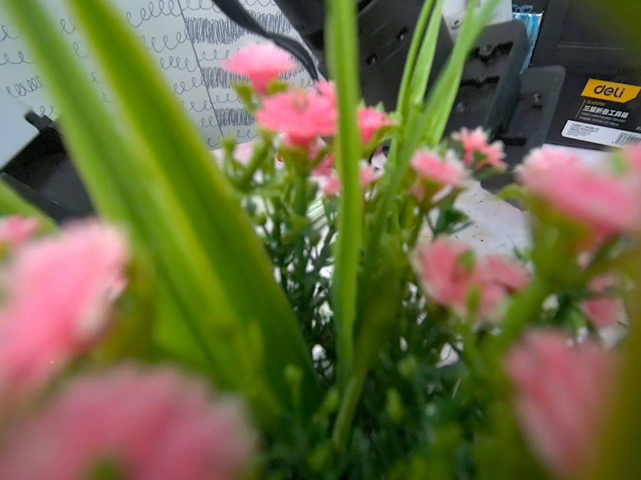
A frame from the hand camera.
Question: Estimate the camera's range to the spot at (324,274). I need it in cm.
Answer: 9.5

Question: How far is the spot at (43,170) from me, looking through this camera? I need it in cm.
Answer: 18.0

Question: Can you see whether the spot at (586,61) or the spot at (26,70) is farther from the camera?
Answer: spot at (26,70)

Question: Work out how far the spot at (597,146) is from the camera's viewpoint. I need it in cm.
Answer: 35.1

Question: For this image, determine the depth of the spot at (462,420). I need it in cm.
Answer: 7.4

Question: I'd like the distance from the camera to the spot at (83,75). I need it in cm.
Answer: 6.8

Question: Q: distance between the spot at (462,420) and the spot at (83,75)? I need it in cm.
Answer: 10.4

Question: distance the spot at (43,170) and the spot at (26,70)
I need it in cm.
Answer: 34.1

